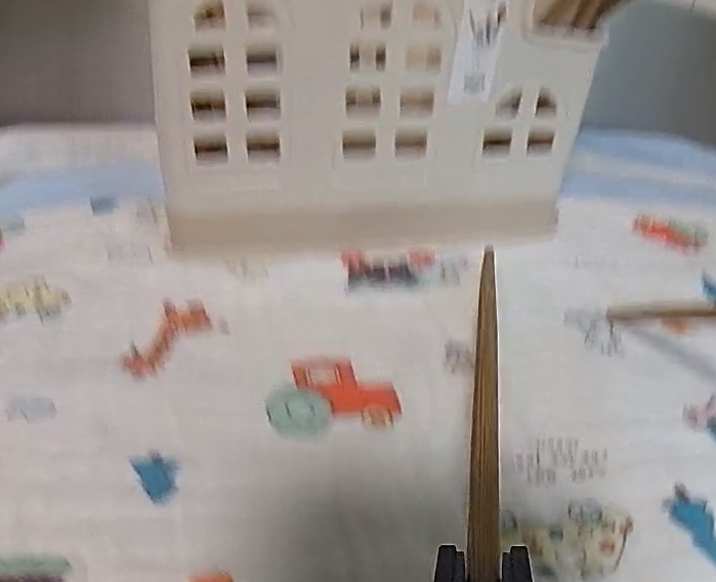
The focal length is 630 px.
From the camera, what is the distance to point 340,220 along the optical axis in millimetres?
282

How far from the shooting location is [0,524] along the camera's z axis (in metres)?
0.171

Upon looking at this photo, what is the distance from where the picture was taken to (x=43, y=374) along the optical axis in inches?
8.79

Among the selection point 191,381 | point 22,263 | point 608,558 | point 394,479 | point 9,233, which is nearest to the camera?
point 608,558

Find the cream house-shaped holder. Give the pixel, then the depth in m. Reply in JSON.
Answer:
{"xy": [366, 91], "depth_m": 0.246}

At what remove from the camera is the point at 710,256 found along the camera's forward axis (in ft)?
1.016

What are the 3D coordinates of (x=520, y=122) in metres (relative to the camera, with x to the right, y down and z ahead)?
(0.069, -0.077, 0.268)

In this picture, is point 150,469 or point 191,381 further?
point 191,381

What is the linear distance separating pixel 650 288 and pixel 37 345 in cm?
27.8

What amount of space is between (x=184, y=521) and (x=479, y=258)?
17.5 centimetres

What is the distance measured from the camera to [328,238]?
0.285m

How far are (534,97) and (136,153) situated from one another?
223 mm

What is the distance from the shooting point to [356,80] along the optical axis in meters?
0.242

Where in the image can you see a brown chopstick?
(483, 440)

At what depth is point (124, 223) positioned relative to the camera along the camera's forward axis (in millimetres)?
308

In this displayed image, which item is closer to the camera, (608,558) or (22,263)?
(608,558)

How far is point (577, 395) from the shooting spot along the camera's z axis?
8.67 inches

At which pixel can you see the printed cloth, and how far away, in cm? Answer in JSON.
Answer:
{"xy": [69, 379], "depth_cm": 22.2}

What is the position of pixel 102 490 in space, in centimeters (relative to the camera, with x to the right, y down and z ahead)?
(-8.4, 5.9, 18.4)

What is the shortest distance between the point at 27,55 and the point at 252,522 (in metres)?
0.308
